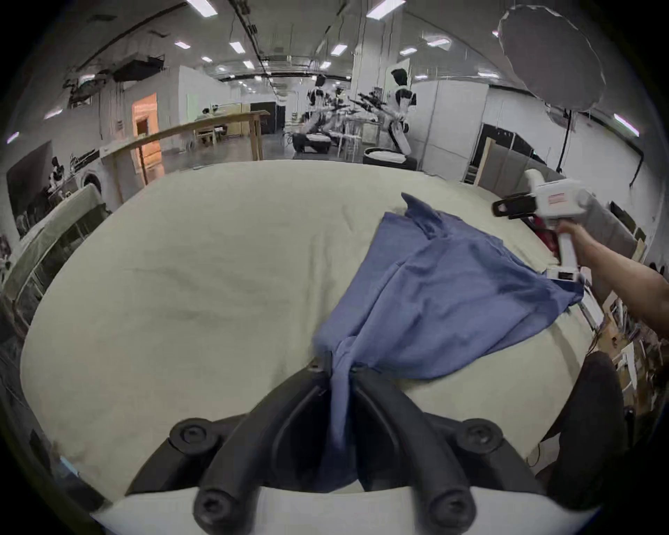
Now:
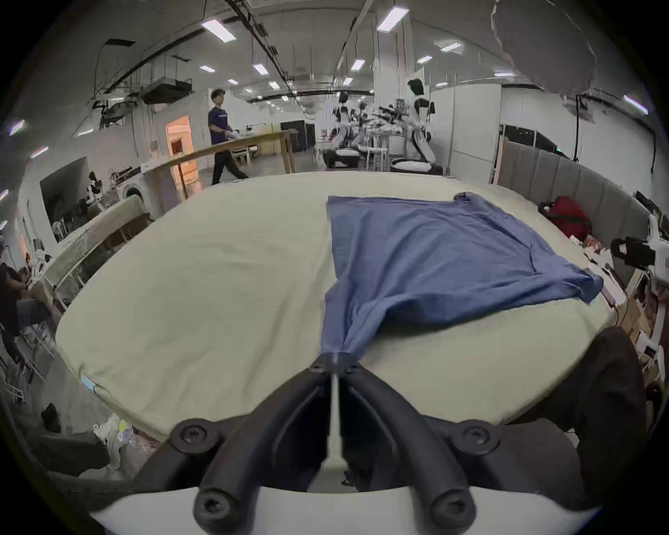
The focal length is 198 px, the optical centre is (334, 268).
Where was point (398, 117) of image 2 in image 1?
[377, 106]
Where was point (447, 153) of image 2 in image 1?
[421, 146]
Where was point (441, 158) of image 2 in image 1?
[416, 150]
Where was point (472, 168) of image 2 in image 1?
[447, 164]
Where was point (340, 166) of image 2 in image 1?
[310, 152]
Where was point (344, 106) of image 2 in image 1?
[319, 90]
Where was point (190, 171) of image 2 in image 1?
[153, 152]
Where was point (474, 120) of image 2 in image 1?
[455, 116]
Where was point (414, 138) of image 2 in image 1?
[391, 128]
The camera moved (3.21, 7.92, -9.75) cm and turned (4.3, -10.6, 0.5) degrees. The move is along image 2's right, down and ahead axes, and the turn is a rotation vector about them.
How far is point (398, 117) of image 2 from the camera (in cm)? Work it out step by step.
In image 1: (377, 106)
Lens distortion: too large to triangulate
Estimated depth ≈ 182.4 cm
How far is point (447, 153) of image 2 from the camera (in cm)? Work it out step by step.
In image 1: (421, 146)
Lens distortion: too large to triangulate
Estimated depth ≈ 276.5 cm
